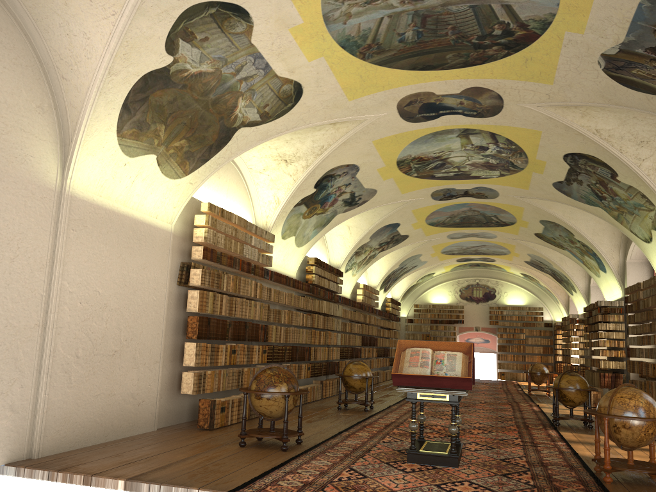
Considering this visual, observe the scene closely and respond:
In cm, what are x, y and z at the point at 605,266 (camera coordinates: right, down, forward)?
(1046, 33, 2139)

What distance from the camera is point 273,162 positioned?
1513 cm

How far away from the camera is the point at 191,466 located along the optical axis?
325 inches

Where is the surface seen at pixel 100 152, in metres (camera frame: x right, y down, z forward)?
(-3.74, -1.73, 9.37)

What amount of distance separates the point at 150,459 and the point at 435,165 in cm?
1234

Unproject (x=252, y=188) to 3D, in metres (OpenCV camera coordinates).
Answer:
(-2.11, -1.92, 15.90)

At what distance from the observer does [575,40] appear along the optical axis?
31.8ft

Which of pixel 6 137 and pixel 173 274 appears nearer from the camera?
pixel 6 137

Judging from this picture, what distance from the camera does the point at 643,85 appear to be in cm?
1004

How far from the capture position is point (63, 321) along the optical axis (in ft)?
29.2

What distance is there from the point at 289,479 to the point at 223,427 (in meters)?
4.79

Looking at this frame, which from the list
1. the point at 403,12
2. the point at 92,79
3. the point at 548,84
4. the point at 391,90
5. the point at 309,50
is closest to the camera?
the point at 92,79

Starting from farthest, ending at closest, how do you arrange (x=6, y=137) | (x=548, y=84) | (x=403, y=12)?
(x=548, y=84)
(x=403, y=12)
(x=6, y=137)

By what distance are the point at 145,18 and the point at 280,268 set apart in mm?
10612

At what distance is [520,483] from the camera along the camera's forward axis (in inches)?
313

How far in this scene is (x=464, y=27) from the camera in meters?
10.0

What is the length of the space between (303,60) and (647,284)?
34.4 ft

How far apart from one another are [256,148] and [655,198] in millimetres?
9817

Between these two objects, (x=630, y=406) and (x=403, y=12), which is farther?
(x=403, y=12)

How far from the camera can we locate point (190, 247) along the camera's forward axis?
42.1 feet

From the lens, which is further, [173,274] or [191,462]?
[173,274]

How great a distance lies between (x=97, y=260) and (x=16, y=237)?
165cm

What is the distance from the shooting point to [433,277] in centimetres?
4007
